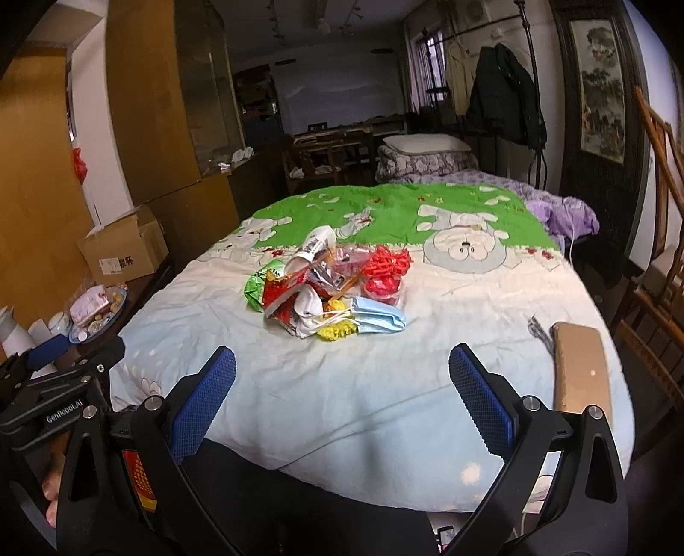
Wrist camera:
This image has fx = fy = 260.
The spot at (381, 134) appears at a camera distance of 3.29 meters.
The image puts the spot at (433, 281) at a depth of 0.40 meters.
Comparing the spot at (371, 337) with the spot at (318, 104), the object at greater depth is the spot at (318, 104).
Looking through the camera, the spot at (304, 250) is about 0.35 meters away.
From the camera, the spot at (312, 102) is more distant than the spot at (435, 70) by 1.01 meters.
